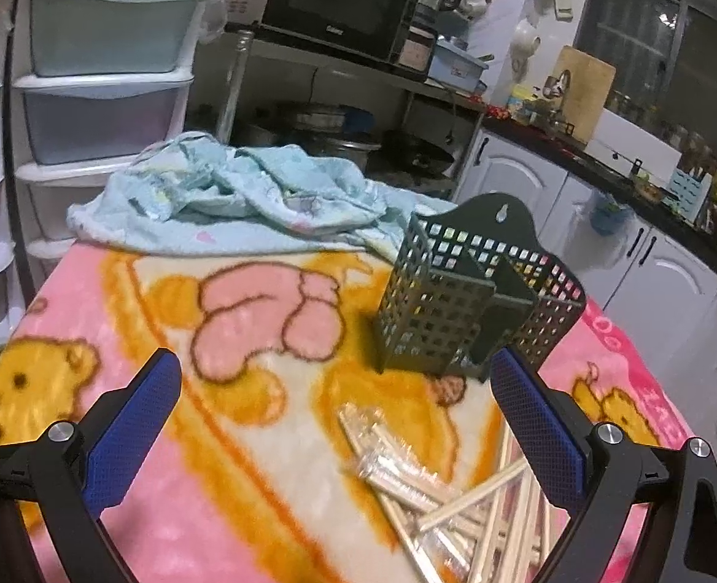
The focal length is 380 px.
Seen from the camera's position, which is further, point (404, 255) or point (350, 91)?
point (350, 91)

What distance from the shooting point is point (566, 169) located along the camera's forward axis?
50.18 inches

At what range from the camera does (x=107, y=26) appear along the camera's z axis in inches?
14.83

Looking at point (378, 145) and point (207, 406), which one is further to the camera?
point (378, 145)

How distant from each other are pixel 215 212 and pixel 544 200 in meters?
1.358

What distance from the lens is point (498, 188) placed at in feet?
4.870

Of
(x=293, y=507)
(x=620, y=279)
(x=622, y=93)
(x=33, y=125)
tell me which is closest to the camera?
(x=293, y=507)

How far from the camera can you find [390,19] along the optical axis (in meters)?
0.743

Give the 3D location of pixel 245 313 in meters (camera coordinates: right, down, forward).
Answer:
(-0.101, 0.021, 0.328)

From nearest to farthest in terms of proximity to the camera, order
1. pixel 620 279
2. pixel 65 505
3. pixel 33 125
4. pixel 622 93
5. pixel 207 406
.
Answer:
pixel 65 505 < pixel 207 406 < pixel 33 125 < pixel 620 279 < pixel 622 93

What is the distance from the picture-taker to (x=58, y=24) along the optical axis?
1.049 feet

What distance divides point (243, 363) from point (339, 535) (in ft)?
0.492

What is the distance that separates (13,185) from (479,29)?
196.6 centimetres

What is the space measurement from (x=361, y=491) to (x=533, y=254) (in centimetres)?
27.6

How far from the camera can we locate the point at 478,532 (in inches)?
8.36

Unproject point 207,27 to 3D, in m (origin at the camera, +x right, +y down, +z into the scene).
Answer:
(-0.274, -0.483, 0.535)

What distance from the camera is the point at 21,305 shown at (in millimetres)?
566

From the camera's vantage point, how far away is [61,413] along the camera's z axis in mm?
185

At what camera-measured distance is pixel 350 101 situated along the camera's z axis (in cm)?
133.4

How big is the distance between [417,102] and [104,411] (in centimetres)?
177.0

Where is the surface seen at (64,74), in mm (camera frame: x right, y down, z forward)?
(-461, -330, 386)

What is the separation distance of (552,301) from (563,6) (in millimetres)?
2097

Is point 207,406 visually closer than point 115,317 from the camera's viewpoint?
Yes
